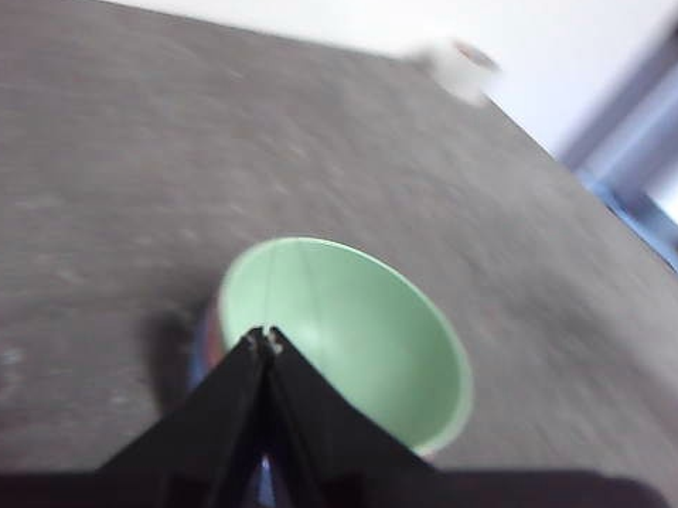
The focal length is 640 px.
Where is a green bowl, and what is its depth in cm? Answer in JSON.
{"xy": [358, 320], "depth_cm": 43.6}
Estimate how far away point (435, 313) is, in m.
0.404
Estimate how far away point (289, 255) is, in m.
0.412
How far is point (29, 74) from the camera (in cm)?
61.9
